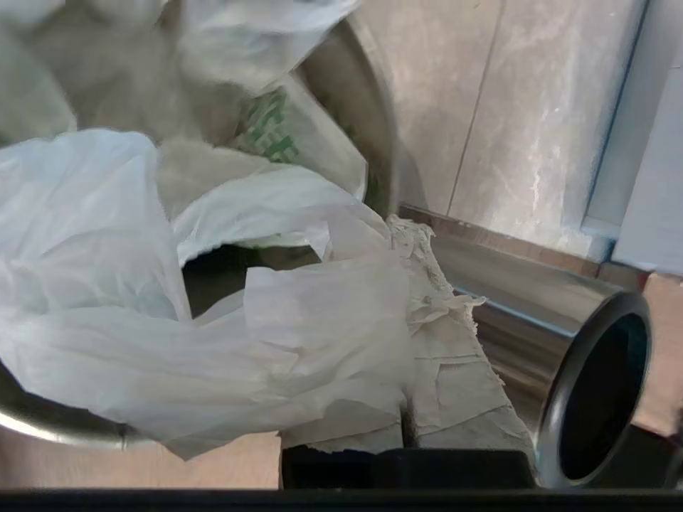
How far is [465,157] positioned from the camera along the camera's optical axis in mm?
731

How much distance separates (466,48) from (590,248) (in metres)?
0.560

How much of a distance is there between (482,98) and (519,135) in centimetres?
12.4

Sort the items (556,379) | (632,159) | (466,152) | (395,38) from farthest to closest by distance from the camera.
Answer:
1. (632,159)
2. (466,152)
3. (395,38)
4. (556,379)

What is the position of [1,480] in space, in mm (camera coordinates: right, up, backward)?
(-312, -206, -416)

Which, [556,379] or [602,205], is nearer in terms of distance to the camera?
[556,379]

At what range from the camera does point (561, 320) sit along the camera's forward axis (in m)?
0.408

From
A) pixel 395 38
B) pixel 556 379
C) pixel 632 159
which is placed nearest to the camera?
pixel 556 379

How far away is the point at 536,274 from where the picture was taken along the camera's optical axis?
1.553 ft

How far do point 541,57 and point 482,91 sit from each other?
181 mm

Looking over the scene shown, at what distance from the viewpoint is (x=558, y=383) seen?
385mm

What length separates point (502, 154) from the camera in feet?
2.588

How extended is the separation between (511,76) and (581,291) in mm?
479

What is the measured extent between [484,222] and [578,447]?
1.334 feet

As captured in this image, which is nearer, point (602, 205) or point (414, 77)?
point (414, 77)

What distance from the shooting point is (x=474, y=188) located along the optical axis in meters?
0.759

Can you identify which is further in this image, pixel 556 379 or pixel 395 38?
pixel 395 38

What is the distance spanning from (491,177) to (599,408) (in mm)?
415

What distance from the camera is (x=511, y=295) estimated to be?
45.8 cm

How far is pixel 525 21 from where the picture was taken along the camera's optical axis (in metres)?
0.762

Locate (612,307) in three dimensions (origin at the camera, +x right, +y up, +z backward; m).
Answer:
(0.244, -0.046, -0.410)

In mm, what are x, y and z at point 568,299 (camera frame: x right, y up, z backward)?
(210, -40, -423)

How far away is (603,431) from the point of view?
1.626 feet
